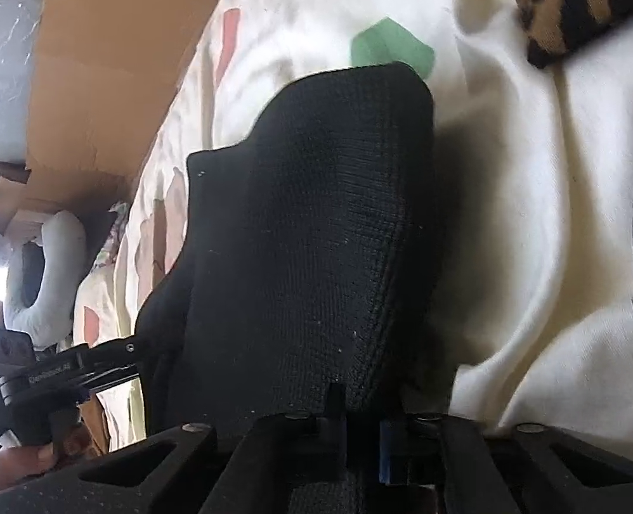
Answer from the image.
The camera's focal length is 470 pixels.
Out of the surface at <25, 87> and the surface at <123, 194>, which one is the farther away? surface at <123, 194>
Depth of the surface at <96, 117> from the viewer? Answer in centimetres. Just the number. 67.1
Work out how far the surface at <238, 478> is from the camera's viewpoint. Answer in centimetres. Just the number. 6.7
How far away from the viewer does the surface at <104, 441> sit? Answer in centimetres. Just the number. 70.9
